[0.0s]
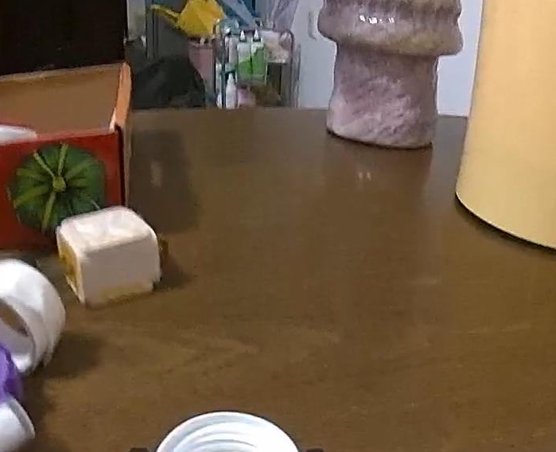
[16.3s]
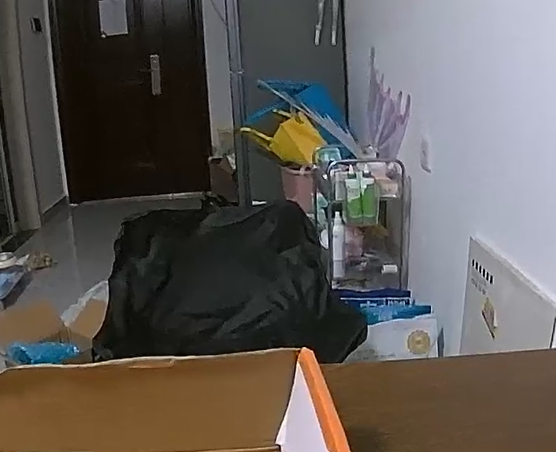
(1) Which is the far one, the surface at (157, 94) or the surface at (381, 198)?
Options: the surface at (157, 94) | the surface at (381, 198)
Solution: the surface at (157, 94)
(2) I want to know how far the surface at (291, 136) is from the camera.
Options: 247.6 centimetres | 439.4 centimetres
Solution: 247.6 centimetres
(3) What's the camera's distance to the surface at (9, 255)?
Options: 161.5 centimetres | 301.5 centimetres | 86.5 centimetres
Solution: 301.5 centimetres
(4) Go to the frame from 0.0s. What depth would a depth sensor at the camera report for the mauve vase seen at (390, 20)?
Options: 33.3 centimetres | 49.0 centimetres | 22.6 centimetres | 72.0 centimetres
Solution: 49.0 centimetres
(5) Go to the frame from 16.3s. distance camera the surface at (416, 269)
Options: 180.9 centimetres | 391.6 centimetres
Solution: 180.9 centimetres
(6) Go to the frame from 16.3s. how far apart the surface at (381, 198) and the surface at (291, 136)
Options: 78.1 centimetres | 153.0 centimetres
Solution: 78.1 centimetres
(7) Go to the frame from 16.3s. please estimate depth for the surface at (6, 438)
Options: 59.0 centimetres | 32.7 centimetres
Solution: 32.7 centimetres
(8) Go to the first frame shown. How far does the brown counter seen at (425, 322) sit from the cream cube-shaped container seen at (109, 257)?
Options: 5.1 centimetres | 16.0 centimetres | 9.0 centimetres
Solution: 16.0 centimetres
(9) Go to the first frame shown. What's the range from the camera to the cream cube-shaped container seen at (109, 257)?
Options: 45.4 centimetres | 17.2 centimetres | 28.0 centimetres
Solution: 28.0 centimetres
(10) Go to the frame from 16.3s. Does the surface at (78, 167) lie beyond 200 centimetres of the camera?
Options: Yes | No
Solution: Yes
